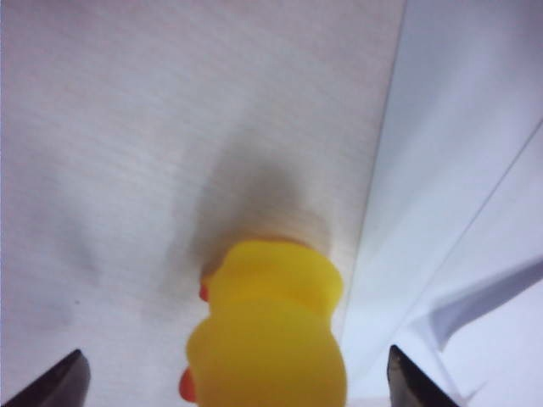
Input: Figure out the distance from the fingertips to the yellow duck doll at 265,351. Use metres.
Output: I'd put it at 0.018 m.
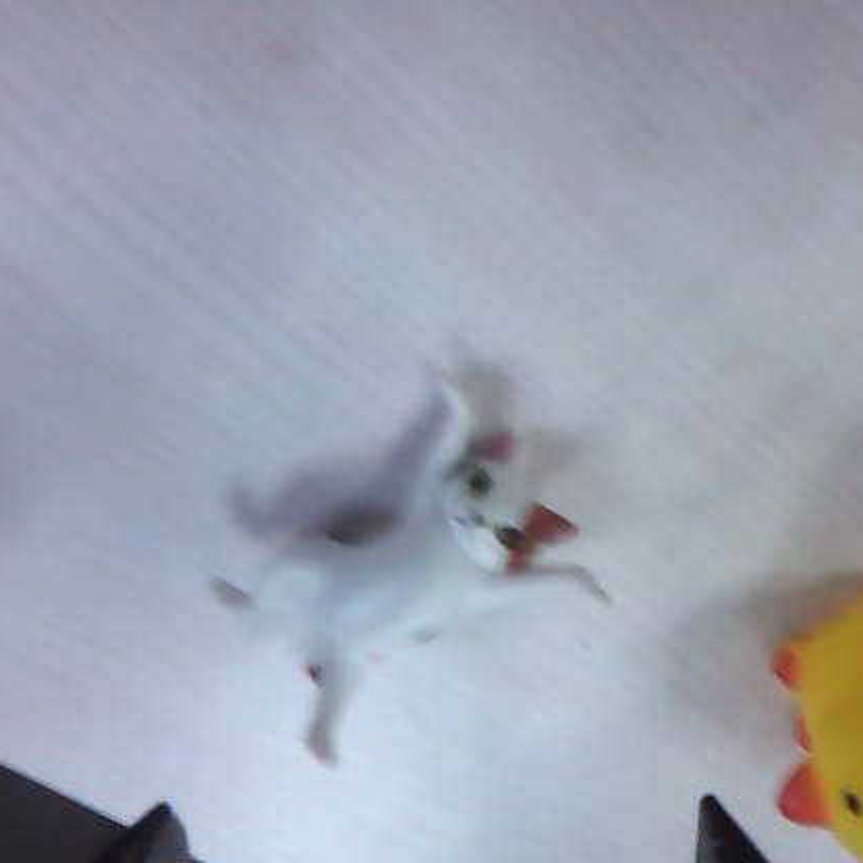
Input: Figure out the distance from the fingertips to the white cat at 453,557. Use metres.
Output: I'd put it at 0.076 m.
